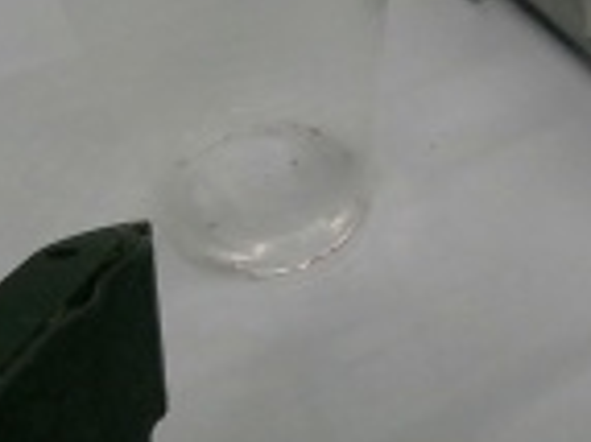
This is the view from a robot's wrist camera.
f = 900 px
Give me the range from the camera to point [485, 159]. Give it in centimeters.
21.9 centimeters, roughly.
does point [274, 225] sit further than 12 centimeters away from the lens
Yes.
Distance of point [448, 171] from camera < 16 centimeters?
No.
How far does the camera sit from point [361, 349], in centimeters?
It's 19.0 centimeters away.
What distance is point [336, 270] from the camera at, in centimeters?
Estimated at 20.2 centimeters.
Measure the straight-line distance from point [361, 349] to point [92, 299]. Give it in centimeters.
Best guess: 11.3 centimeters.
